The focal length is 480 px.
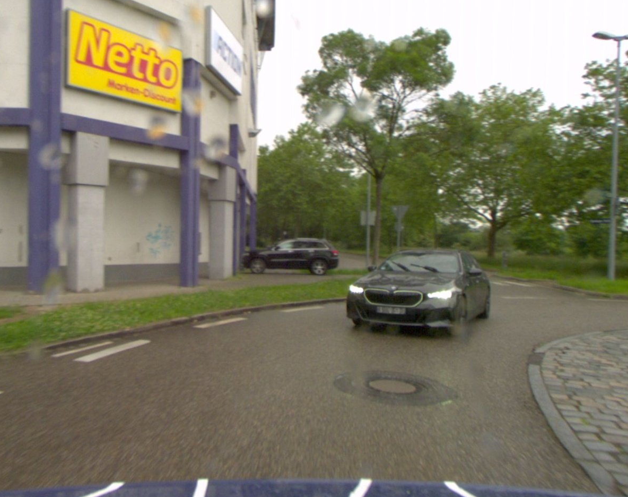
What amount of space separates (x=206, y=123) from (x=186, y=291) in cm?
604

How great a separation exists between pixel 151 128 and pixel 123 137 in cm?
138

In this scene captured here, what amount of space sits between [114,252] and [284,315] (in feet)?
22.3

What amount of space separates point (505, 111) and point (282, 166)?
20.5 metres

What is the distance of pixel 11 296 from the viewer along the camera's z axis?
1035 centimetres

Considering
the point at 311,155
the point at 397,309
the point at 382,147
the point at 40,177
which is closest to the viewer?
the point at 397,309

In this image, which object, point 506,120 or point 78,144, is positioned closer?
point 78,144

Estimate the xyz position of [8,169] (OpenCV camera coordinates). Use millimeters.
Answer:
(-8149, -2095, 11317)

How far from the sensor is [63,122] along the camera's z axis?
10.5 m

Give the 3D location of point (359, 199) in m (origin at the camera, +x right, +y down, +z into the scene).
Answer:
(4.75, -6.17, 63.72)

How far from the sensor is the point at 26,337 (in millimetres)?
6668

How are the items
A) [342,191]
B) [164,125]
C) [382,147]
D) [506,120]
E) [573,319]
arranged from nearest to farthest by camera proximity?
[573,319] < [164,125] < [382,147] < [506,120] < [342,191]

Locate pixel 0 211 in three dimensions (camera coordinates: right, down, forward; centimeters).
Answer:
(-830, -96, 1116)

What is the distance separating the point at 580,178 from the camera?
28462 mm

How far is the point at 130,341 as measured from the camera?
24.9 feet

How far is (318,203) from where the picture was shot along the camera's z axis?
177 ft

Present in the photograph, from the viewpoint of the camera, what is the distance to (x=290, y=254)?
77.2 feet

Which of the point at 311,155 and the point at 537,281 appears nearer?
the point at 537,281

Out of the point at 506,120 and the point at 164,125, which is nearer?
the point at 164,125

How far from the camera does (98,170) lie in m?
11.4

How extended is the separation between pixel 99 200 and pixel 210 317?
4.68 meters

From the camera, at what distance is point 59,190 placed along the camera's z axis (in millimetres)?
10476

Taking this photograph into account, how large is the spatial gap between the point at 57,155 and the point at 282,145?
147ft
